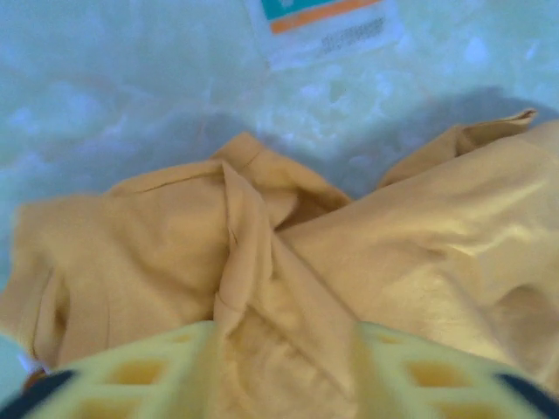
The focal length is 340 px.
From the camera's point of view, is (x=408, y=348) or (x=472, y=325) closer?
(x=408, y=348)

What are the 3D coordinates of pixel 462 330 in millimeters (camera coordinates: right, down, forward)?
(94, 63, 176)

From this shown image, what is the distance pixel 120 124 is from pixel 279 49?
0.097 m

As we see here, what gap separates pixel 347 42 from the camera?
208 millimetres

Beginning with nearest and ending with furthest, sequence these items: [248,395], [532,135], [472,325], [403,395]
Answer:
[403,395] < [248,395] < [472,325] < [532,135]

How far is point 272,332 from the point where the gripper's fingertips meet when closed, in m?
0.070

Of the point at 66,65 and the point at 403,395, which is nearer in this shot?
the point at 403,395

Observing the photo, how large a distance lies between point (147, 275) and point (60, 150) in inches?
3.14

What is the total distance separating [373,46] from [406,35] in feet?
0.089

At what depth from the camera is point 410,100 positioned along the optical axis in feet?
0.728

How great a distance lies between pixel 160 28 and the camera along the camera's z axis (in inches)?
7.05

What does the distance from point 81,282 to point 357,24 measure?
0.205 meters

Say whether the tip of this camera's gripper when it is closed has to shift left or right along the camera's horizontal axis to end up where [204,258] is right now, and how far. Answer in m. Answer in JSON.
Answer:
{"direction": "left", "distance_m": 0.035}

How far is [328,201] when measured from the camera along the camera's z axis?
19.1 centimetres

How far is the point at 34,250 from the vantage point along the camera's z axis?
139 millimetres

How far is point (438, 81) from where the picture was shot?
0.747 feet

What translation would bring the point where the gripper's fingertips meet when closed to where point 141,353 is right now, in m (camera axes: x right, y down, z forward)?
(-0.030, 0.001, -0.024)

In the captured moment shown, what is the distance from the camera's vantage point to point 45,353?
0.140 m

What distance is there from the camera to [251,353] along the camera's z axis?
15.7cm

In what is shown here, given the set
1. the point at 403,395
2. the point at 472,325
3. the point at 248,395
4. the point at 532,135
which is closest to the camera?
the point at 403,395

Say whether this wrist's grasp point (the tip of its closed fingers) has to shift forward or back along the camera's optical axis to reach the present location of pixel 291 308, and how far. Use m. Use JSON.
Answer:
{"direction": "forward", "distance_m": 0.064}

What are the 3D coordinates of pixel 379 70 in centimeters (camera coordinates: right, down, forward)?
(6.3, -8.8, 21.5)

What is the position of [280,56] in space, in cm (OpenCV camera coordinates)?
(0.1, -8.8, 19.7)

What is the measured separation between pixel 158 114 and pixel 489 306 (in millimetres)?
220

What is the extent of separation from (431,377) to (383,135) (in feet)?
0.568

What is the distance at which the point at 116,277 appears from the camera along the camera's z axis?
0.462 feet

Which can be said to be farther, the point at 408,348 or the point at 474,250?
the point at 474,250
